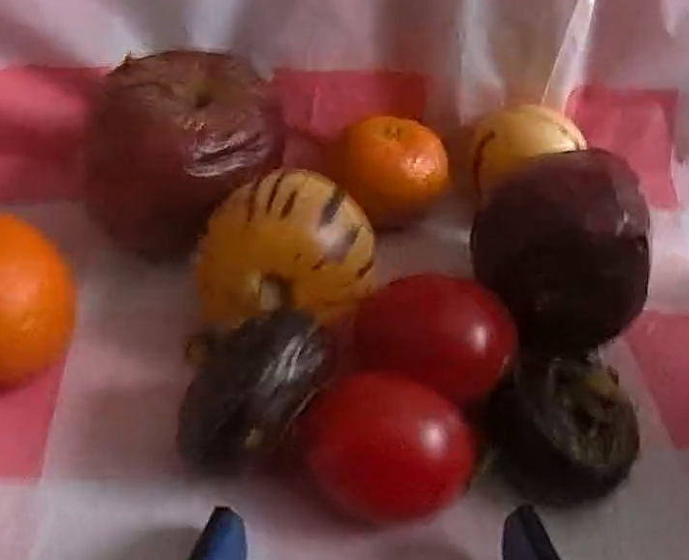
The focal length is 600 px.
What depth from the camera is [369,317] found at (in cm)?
14.1

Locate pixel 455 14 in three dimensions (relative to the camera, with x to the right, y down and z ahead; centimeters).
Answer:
(3.6, -9.1, 18.7)

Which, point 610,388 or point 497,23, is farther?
point 497,23

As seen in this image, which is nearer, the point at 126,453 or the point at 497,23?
the point at 126,453

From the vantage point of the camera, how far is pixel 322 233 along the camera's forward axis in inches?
5.54

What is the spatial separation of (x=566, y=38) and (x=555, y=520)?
16.1 cm

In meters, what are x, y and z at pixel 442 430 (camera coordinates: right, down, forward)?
(0.020, 0.030, 0.118)

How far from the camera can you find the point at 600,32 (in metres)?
0.198

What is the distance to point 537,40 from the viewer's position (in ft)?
0.632

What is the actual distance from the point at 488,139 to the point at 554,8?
0.054 m

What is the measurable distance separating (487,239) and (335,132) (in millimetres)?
86

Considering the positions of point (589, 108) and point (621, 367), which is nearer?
point (621, 367)

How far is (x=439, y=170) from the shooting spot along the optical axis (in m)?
0.199

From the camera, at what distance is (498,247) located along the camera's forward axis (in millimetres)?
151

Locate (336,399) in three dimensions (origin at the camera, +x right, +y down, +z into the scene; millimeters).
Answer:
(-2, 24, 120)

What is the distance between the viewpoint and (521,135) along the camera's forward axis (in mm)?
194

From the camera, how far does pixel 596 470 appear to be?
0.408 feet

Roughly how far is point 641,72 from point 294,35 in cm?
13.6

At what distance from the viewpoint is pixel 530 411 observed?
0.426 ft

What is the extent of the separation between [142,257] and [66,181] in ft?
0.165

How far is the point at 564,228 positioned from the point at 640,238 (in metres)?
0.022

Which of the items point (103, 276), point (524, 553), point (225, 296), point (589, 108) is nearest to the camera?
point (524, 553)

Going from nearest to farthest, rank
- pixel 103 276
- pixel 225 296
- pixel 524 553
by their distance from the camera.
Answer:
pixel 524 553 < pixel 225 296 < pixel 103 276
